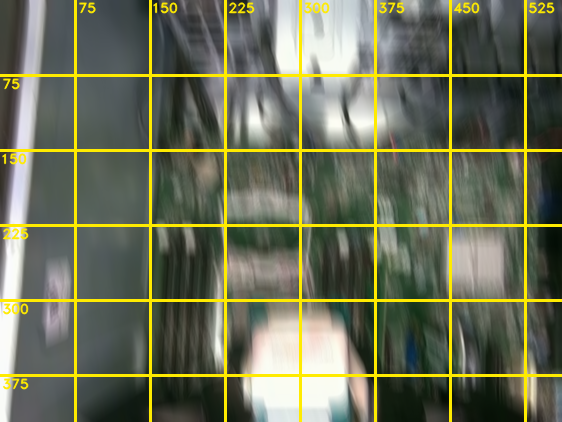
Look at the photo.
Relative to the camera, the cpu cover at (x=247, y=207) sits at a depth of 23.3 cm.
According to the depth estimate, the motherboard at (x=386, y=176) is 27.7 cm from the camera.
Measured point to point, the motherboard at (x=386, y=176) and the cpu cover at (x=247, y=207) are 11.8 cm apart.
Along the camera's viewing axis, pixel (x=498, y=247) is 26.4 cm out.
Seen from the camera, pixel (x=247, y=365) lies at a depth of 13.4 cm.
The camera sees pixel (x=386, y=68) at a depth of 28.5 cm.
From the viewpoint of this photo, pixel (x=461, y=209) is 27.3 cm away.
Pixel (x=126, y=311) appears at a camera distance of 24.1 cm.
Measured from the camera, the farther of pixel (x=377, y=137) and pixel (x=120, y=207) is pixel (x=377, y=137).
